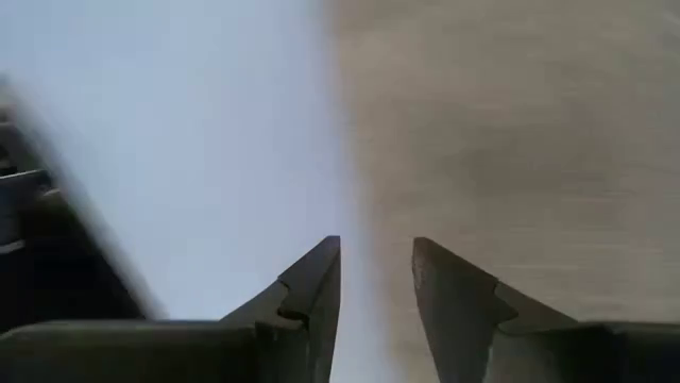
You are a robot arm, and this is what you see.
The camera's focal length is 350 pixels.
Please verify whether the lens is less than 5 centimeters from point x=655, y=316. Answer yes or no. no
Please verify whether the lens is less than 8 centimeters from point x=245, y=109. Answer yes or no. no
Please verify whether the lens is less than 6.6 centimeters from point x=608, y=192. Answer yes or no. no
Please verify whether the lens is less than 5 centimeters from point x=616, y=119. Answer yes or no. no
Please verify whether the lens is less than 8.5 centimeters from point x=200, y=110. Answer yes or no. no
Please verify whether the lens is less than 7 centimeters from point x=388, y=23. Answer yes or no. no
